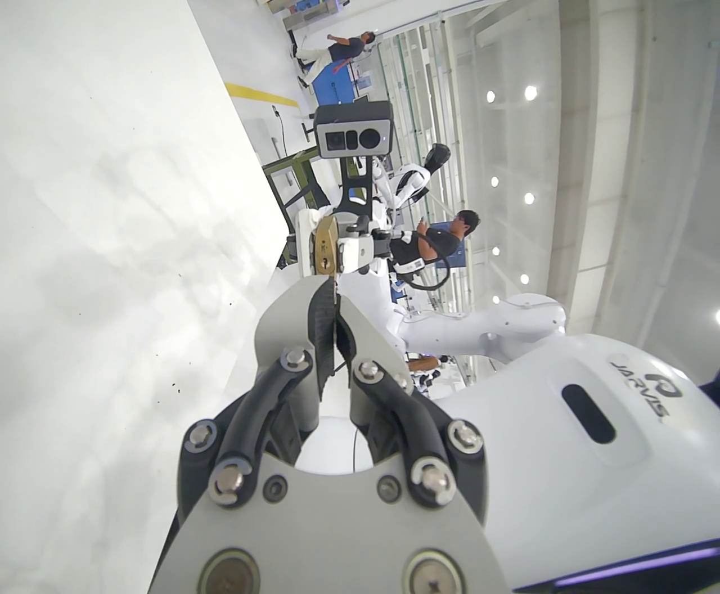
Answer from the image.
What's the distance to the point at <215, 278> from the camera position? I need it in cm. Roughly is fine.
38 centimetres.

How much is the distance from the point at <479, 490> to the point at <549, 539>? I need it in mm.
I get 285 millimetres.

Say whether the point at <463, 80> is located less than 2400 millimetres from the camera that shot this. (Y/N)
N

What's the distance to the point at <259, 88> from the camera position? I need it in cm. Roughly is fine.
264 centimetres from the camera.

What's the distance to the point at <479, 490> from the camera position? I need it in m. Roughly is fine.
Estimated at 0.06 metres.

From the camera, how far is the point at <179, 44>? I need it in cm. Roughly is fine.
Depth: 40 centimetres.

